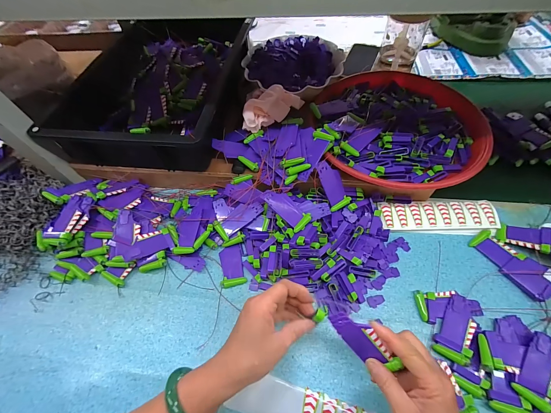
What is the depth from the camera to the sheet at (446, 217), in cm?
45.7
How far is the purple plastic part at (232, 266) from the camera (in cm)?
44.0
